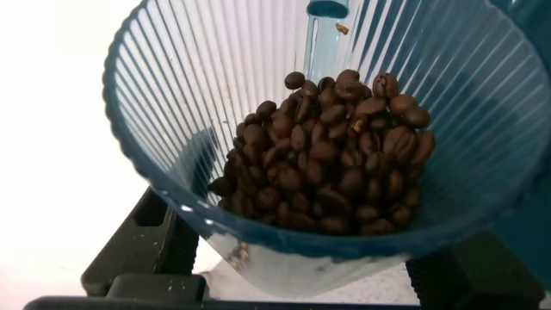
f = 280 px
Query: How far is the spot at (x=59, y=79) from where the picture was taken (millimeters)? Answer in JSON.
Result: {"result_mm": 349}
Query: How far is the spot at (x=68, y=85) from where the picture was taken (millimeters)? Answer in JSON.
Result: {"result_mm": 350}
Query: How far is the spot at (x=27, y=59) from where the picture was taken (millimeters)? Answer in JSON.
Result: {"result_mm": 348}
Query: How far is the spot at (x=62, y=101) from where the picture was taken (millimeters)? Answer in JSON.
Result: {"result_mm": 355}
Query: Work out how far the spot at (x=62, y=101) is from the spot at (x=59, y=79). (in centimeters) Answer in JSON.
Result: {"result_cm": 2.7}
